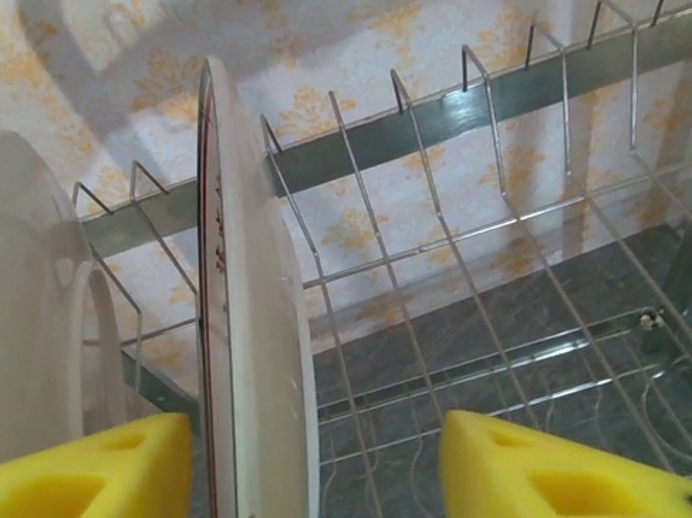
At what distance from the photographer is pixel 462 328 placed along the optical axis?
56.6 cm

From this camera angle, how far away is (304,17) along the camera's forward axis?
31.9 cm

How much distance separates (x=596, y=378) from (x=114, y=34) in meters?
0.440

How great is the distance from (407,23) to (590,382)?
12.82 inches

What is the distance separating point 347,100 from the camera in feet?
1.217

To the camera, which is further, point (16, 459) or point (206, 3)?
point (206, 3)

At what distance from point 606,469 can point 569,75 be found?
22.0 cm

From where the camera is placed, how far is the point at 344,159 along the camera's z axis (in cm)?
25.9

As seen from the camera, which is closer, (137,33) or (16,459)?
(16,459)

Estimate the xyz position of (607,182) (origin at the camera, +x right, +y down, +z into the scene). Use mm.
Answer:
(238, -71, 515)

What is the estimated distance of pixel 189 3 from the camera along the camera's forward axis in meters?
0.294

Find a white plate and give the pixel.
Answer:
[259,390]

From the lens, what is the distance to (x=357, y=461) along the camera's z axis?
1.573ft

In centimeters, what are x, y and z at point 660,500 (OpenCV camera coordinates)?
(3.6, 2.7, 6.7)

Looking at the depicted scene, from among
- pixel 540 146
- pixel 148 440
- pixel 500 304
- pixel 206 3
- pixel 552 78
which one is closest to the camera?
pixel 148 440

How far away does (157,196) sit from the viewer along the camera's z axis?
25.3 cm

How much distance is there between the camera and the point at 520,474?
72mm

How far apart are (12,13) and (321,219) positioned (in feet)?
0.838
